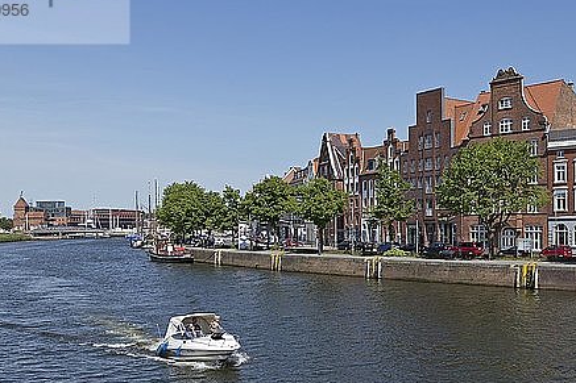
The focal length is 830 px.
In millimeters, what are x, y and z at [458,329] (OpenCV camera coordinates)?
(9942, 8096, 47911)

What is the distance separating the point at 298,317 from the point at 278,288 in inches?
857

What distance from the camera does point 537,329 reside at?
47.1m

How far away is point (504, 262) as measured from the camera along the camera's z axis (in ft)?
249

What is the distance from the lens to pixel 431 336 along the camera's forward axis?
150ft

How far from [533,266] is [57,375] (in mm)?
46734

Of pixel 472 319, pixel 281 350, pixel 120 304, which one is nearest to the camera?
pixel 281 350

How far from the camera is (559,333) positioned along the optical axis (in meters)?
45.5

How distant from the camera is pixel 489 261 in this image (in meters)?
79.0

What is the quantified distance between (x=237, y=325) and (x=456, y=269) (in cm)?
3152

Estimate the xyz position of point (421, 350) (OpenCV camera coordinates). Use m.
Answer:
(6.69, 8.02, 41.24)

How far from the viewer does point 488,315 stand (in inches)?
2122

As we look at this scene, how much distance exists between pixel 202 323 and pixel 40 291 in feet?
128

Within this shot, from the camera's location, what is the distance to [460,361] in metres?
38.4

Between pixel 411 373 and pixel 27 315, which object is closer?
pixel 411 373

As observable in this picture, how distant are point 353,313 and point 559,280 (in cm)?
2187

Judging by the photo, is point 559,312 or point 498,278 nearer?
point 559,312

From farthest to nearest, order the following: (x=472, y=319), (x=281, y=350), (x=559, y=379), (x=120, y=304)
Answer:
(x=120, y=304), (x=472, y=319), (x=281, y=350), (x=559, y=379)

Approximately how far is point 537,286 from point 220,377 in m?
41.8

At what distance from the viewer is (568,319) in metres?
51.0

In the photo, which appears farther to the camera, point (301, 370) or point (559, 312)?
point (559, 312)

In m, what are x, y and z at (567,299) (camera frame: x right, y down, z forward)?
(21.22, 8.21, 61.90)

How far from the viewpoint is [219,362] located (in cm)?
3852
